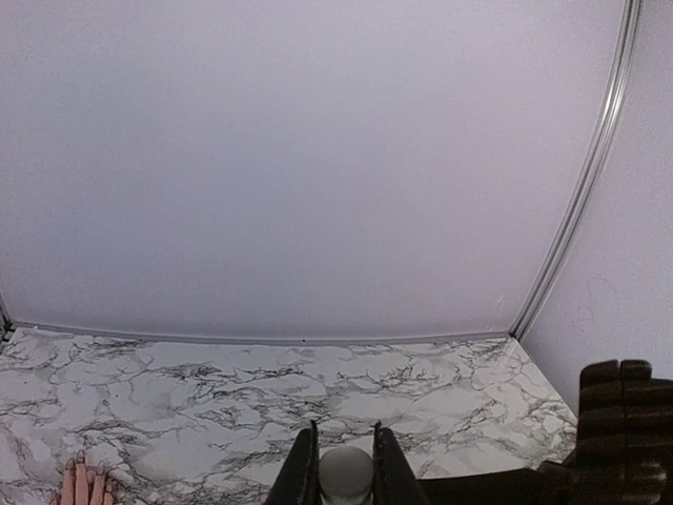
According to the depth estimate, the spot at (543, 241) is 0.715 meters from the camera.
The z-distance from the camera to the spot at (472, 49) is 0.480 meters.
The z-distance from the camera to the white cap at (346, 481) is 0.069 meters.
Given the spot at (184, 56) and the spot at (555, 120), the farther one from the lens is the spot at (555, 120).
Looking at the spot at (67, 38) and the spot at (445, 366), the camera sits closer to the spot at (67, 38).
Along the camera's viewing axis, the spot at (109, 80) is 0.388 meters out.
